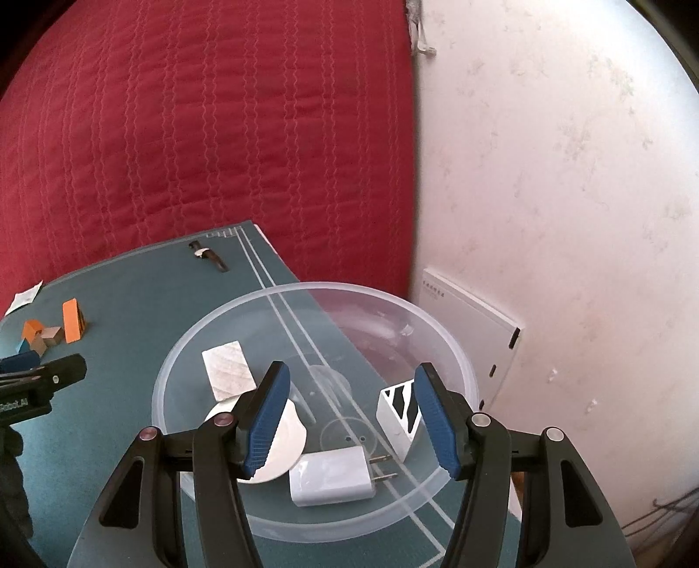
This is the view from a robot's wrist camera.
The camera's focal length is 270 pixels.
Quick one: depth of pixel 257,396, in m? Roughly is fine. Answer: 0.09 metres
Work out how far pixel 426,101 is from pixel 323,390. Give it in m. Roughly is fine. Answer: 0.84 metres
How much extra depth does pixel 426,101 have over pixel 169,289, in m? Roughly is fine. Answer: 0.32 metres
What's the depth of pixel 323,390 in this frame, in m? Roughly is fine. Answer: 0.20 metres
